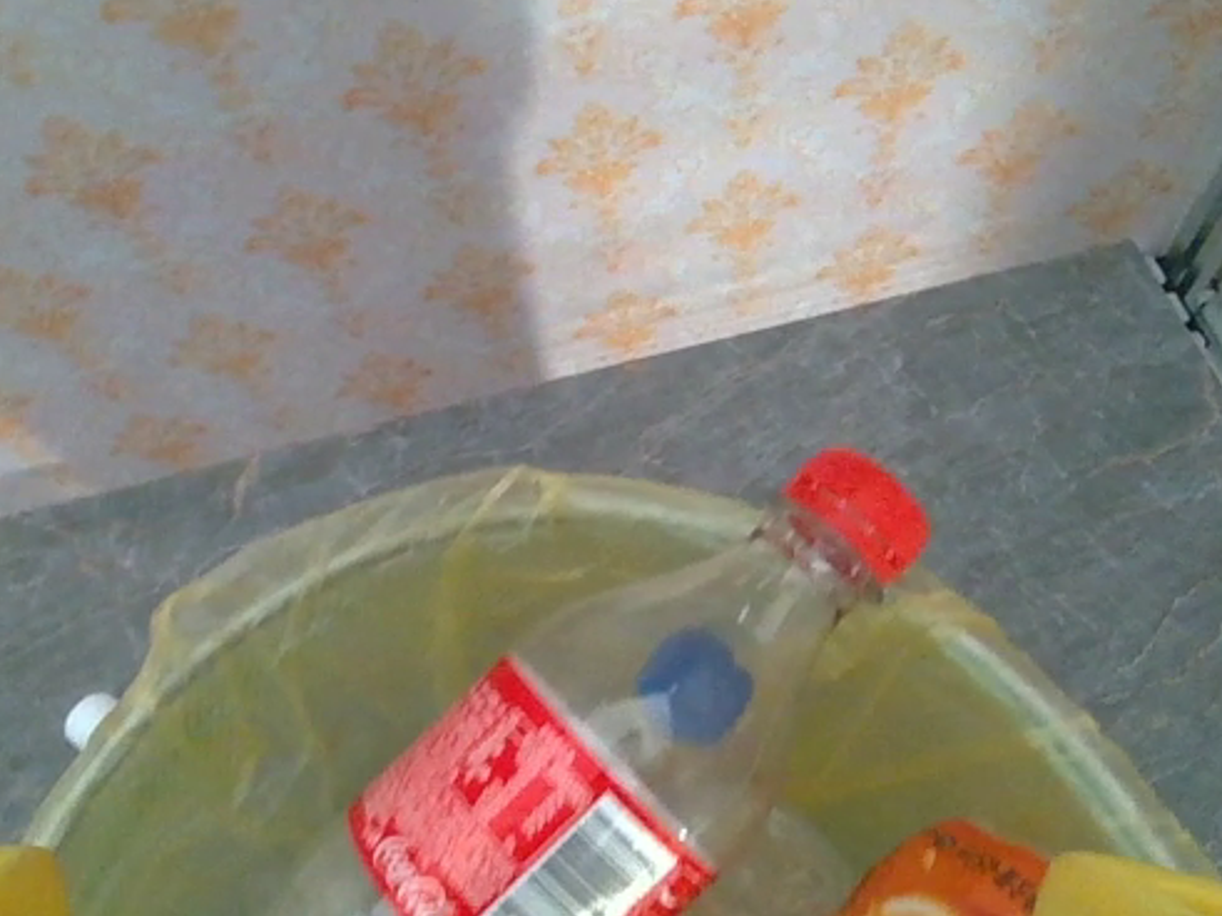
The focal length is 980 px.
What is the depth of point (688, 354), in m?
0.59
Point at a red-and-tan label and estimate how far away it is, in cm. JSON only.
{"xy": [513, 850], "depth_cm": 17.1}
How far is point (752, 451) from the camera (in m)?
0.55
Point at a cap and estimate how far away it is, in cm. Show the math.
Location: (839, 486)
Endpoints: (812, 460), (917, 555)
Span in the image = sqrt((917 - 812)^2 + (555 - 460)^2) = 142 px
Real span ≈ 2.8 cm
Depth = focal length * real span / span in the image = 980 * 2.8 / 142 = 19.3 cm
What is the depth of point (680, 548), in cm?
23.6
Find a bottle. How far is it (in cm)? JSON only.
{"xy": [556, 822], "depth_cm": 17.1}
